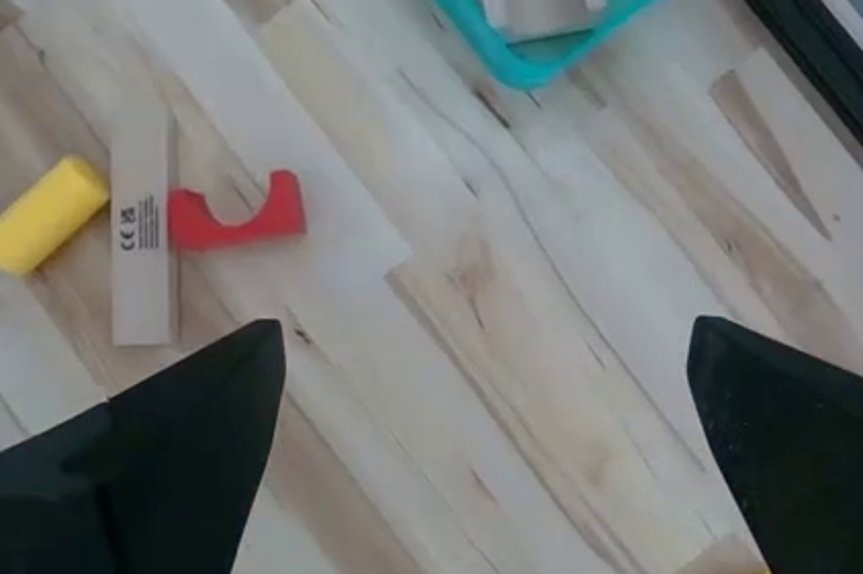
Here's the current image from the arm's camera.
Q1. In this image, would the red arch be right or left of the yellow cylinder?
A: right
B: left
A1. A

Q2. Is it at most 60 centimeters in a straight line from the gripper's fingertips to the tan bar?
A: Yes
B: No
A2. A

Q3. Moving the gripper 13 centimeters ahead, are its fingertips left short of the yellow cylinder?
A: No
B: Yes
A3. B

